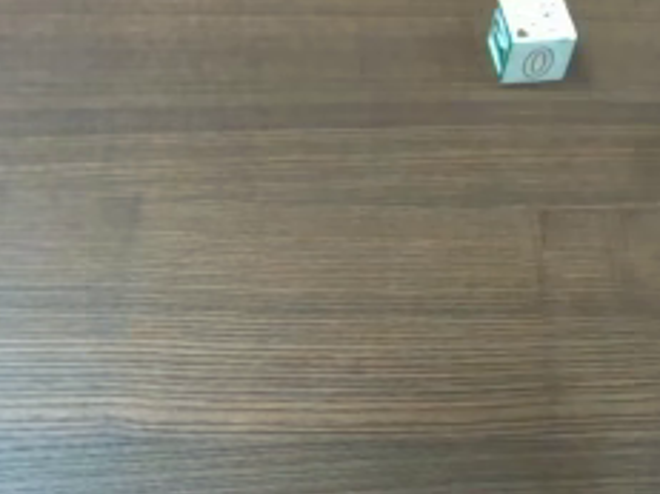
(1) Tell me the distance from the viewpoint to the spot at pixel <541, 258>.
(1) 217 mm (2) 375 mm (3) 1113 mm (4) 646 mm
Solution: 2
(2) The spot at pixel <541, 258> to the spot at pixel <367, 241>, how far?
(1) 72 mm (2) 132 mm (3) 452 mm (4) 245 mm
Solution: 1
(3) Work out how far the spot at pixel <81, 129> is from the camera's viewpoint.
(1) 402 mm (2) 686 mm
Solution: 1
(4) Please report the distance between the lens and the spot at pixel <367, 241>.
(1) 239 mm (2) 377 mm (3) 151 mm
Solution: 2
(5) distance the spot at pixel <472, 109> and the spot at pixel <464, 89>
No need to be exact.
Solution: 12 mm
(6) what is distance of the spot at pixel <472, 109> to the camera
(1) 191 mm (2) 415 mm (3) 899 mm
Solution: 2
